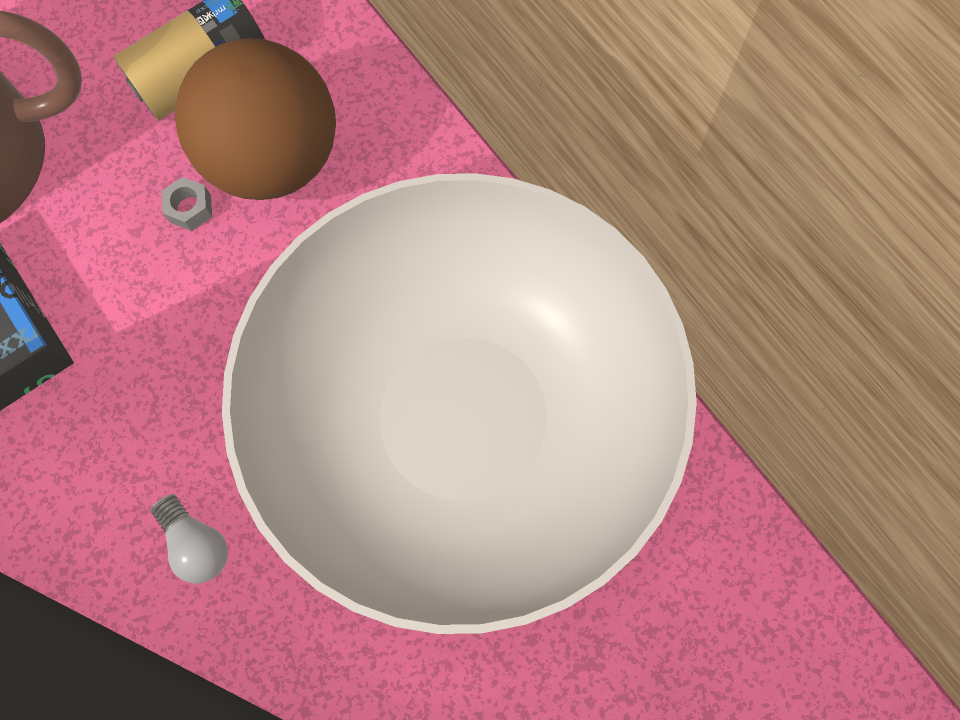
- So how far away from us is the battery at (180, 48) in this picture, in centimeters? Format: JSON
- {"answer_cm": 41.4}
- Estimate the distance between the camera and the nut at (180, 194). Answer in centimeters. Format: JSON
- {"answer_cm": 42.4}
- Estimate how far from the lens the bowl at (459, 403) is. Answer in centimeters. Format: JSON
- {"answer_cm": 39.5}
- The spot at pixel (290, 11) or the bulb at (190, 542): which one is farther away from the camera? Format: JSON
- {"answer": "spot at pixel (290, 11)"}
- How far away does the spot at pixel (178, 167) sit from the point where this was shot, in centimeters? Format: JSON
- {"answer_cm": 43.3}
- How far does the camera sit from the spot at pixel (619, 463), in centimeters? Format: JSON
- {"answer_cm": 37.1}
